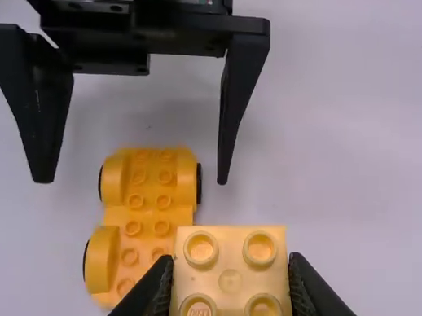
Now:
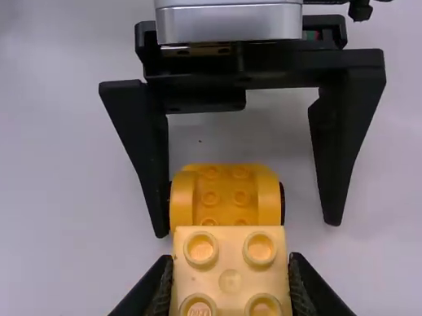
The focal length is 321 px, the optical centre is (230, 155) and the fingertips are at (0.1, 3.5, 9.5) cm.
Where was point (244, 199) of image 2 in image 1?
[166, 178]
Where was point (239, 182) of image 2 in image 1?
[163, 163]
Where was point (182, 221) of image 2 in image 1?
[112, 197]
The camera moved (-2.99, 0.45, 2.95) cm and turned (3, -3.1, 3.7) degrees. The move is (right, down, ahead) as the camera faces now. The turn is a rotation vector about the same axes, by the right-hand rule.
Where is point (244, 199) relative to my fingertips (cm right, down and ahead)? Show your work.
In image 1: (166, 178)
Lens distortion: small
Without the rotation = (166, 178) rotated by (-3, 3.1, -3.7) degrees = (186, 198)
Disparity in x = 186 - 244 = -58 px
Pixels from centre = 186 - 230 = -44 px
Depth = (focal length · move right - pixels from centre · move ahead) / disparity = (321 · (-2.99) - (-44) · 2.95) / (-58) = (-959.79 - (-129.8)) / (-58) = -829.99 / (-58) = 14.3 cm
Right of the camera = (x - centre x) · depth / focal length = (244 - 230) · 14.3 / 321 = 0.6 cm
Down from the camera = (y - centre y) · depth / focal length = (199 - 155) · 14.3 / 321 = 2.0 cm
From the fingertips = (right, down, depth) - fingertips = (0.6, 2.0, 14.3) - (0.1, 3.5, 9.5) = (0.5, -1.5, 4.8) cm
Between the fingers? no
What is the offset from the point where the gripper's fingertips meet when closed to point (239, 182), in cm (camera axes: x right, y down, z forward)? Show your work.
In image 1: (163, 163)
Lens distortion: small
Without the rotation = (163, 163) rotated by (-3, 3.1, -3.7) degrees = (182, 183)
Disparity in x = 182 - 239 = -57 px
Pixels from centre = 182 - 230 = -48 px
Depth = (focal length · move right - pixels from centre · move ahead) / disparity = (321 · (-2.99) - (-48) · 2.95) / (-57) = (-959.79 - (-141.6)) / (-57) = -818.19 / (-57) = 14.4 cm
Right of the camera = (x - centre x) · depth / focal length = (239 - 230) · 14.4 / 321 = 0.4 cm
Down from the camera = (y - centre y) · depth / focal length = (182 - 155) · 14.4 / 321 = 1.2 cm
From the fingertips = (right, down, depth) - fingertips = (0.4, 1.2, 14.4) - (0.1, 3.5, 9.5) = (0.3, -2.3, 4.9) cm
Between the fingers? no
